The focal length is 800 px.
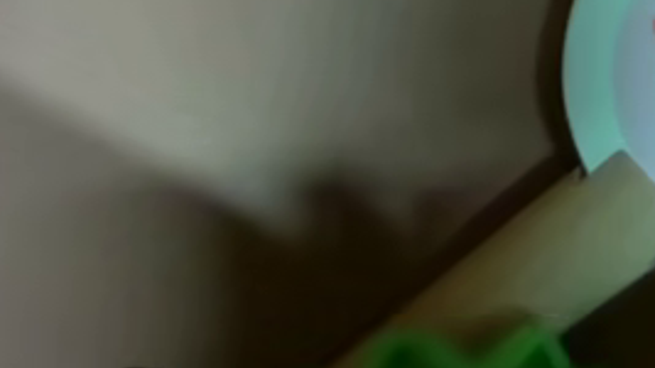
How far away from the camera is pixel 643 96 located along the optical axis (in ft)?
0.295

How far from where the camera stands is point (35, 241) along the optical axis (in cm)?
13.0

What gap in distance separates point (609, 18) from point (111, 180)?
0.075 m

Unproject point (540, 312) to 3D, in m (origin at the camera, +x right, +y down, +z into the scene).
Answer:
(0.026, 0.016, 0.097)

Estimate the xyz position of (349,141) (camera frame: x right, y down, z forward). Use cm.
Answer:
(0.3, -0.6, 11.1)

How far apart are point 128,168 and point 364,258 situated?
0.037 m

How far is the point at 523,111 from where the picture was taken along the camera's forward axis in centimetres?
10.3

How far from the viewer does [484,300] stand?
0.099m

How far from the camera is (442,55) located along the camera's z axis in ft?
0.338

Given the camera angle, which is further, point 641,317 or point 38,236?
point 38,236

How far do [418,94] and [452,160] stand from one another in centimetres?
1.0

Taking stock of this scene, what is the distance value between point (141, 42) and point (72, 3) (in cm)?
1.1

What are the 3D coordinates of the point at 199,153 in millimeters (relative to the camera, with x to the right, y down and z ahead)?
(-18, -5, 117)

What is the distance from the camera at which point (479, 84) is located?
0.338 feet

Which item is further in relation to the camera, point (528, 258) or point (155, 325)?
point (155, 325)

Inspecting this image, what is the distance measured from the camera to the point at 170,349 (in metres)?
0.130

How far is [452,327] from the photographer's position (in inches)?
3.88

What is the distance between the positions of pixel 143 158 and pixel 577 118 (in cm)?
6.3

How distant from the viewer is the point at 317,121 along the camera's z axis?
0.111 meters

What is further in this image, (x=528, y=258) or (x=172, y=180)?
(x=172, y=180)

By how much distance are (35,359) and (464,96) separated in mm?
84
